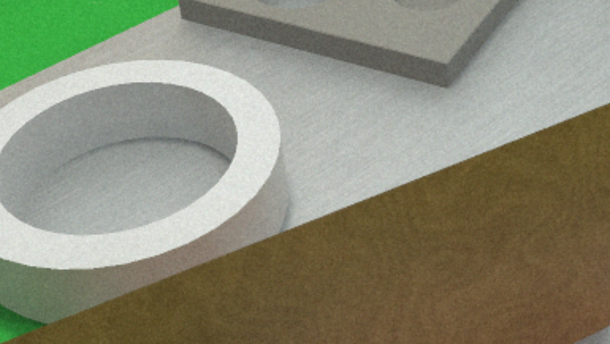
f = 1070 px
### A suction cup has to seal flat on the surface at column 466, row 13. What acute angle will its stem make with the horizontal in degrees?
90

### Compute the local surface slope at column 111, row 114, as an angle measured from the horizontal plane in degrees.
90

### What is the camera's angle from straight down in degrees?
50

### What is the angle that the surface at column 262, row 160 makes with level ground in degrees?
0

